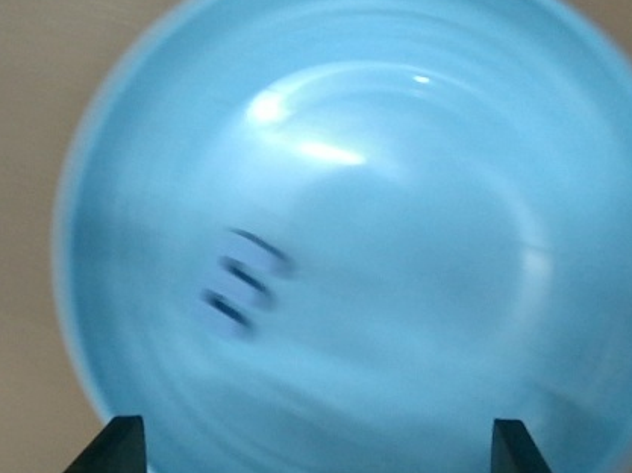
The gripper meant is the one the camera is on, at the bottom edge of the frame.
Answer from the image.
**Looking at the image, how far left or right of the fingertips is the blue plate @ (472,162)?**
5.0 cm right

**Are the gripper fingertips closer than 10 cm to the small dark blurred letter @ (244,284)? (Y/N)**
Y

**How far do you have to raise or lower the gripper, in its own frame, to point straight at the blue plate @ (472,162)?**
8.1 cm up

